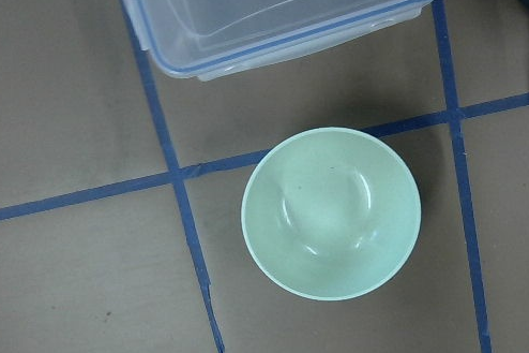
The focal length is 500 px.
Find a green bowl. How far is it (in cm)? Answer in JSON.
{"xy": [330, 205], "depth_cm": 42.8}
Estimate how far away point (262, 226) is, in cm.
40.1
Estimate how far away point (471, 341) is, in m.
0.463
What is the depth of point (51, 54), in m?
0.400
